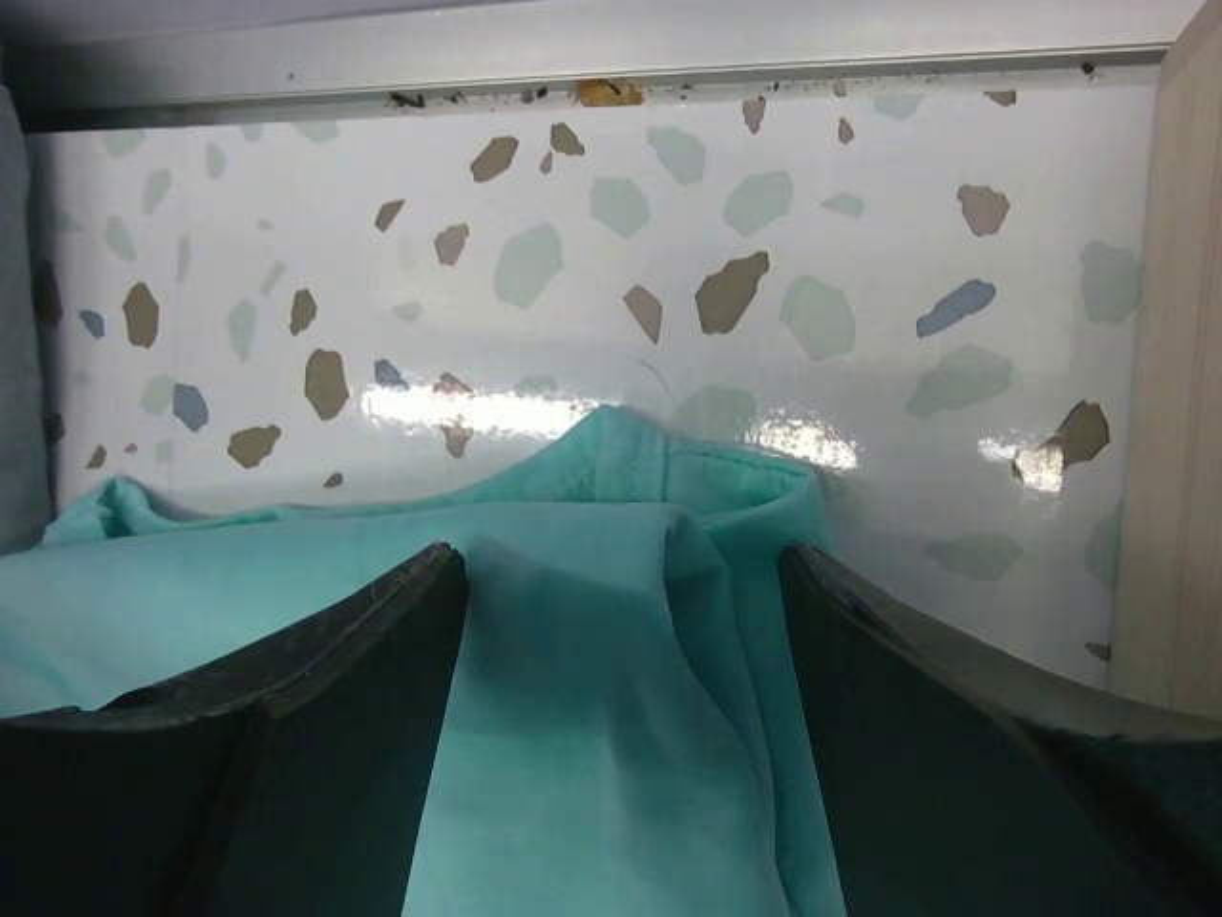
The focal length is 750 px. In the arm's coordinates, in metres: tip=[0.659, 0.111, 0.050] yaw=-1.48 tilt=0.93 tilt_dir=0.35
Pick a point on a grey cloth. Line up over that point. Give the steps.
Grey cloth: pixel (23, 449)
Spot straight below the gripper: (619, 560)
Offset right in the picture ≈ -0.195 m
Offset up in the picture ≈ 0.025 m
Picture right, in the arm's axes = (cos(yaw), sin(yaw)) = (cos(-1.48), sin(-1.48)) = (0.091, -0.996)
Picture up, in the arm's axes = (-sin(yaw), cos(yaw)) = (0.996, 0.091)
Move = offset right × picture right + offset up × picture up = -0.195 × (0.091, -0.996) + 0.025 × (0.996, 0.091) = (0.007, 0.196) m
Target = tip + move = (0.659, 0.111) + (0.007, 0.196) = (0.666, 0.307) m
Distance to move = √(0.007² + 0.196²) = 0.196 m
Lined up before moving (within 0.02 m)? 0.196 ≥ 0.02, so no
